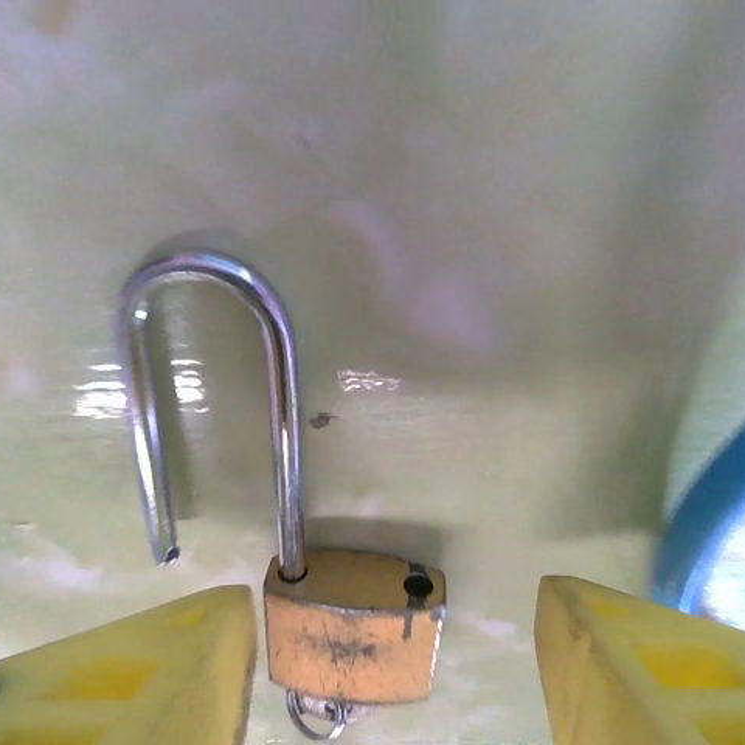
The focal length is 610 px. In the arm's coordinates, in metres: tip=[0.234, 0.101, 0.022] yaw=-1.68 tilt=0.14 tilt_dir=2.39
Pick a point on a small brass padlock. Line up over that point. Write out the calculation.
Small brass padlock: at (354, 616)
Going straight down, the gripper lands at: (398, 575)
Error right in the image ≈ -0.008 m
Error up in the image ≈ -0.005 m
Image right, in the arm's axes = (cos(yaw), sin(yaw)) = (cos(-1.68), sin(-1.68)) = (-0.109, -0.994)
Image up, in the arm's axes = (-sin(yaw), cos(yaw)) = (0.994, -0.109)
Move = error right · image right + error up · image up = -0.008 · (-0.109, -0.994) + (-0.005) · (0.994, -0.109) = (-0.004, 0.008) m
New position = tip + move = (0.234, 0.101) + (-0.004, 0.008) = (0.230, 0.109) m
Length of the move = √((-0.004)² + 0.008²) = 0.009 m
Lined up before the move (within 0.02 m)? 0.009 < 0.02, so yes
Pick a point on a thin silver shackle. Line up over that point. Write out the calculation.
Thin silver shackle: at (191, 264)
Going straight down, the gripper lands at: (398, 575)
Error right in the image ≈ -0.027 m
Error up in the image ≈ 0.051 m
Image right, in the arm's axes = (cos(yaw), sin(yaw)) = (cos(-1.68), sin(-1.68)) = (-0.109, -0.994)
Image up, in the arm's axes = (-sin(yaw), cos(yaw)) = (0.994, -0.109)
Move = error right · image right + error up · image up = -0.027 · (-0.109, -0.994) + 0.051 · (0.994, -0.109) = (0.054, 0.021) m
New position = tip + move = (0.234, 0.101) + (0.054, 0.021) = (0.288, 0.122) m
Length of the move = √(0.054² + 0.021²) = 0.058 m
Lined up before the move (within 0.02 m)? 0.058 ≥ 0.02, so no
